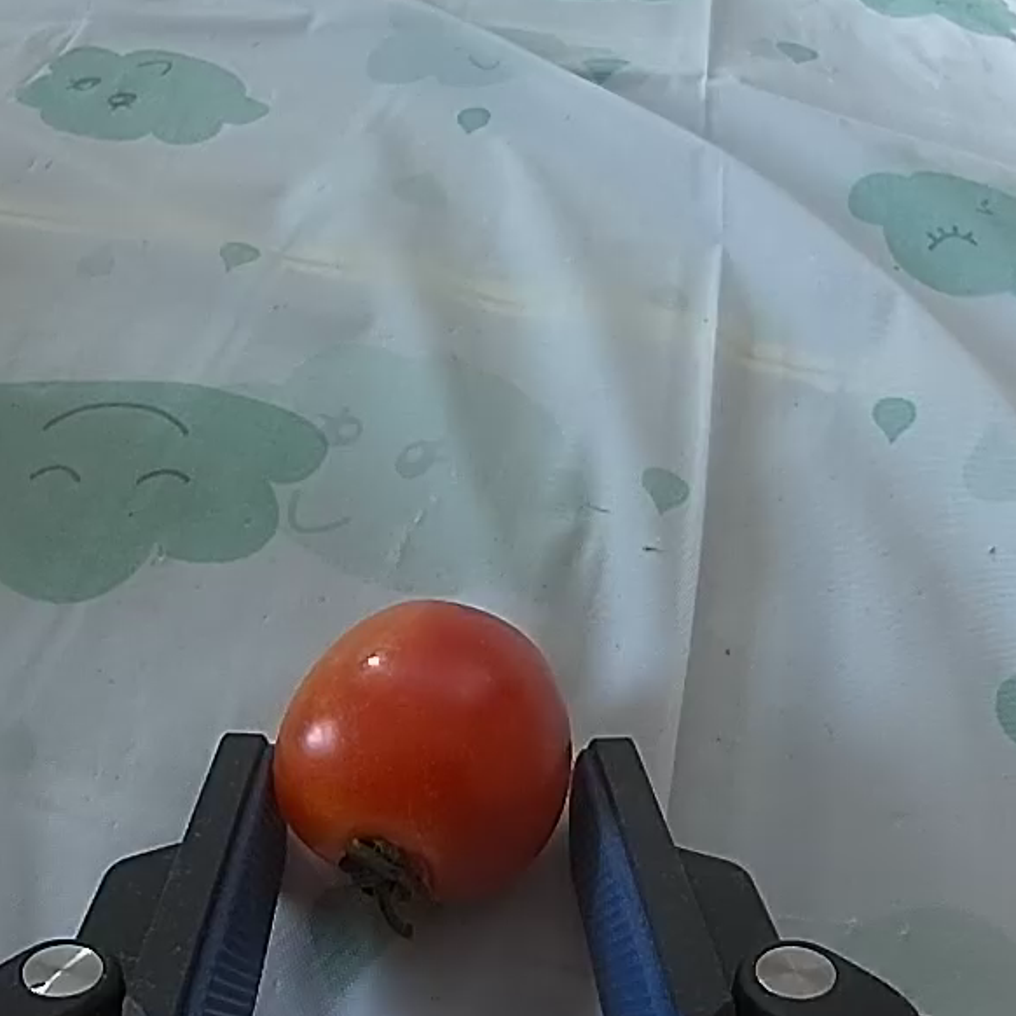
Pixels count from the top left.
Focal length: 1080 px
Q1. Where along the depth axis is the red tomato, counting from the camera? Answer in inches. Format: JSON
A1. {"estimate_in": 4.1}

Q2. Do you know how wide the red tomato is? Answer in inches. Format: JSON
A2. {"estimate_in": 1.2}

